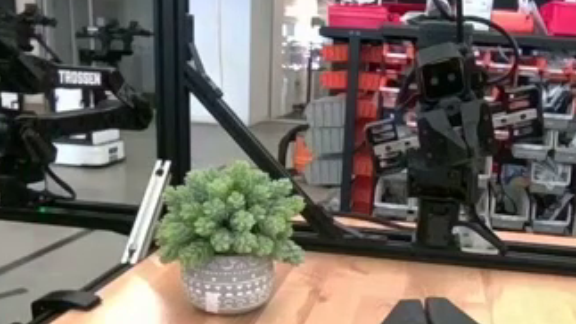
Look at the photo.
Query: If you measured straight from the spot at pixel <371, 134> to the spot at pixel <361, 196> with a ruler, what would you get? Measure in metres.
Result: 1.94 m
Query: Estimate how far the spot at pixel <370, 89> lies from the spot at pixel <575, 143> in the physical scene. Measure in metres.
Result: 0.87 m
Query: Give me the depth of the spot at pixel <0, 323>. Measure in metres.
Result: 2.26 m
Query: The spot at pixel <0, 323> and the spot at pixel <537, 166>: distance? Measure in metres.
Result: 2.08 m
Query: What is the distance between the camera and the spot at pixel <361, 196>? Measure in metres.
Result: 2.52 m
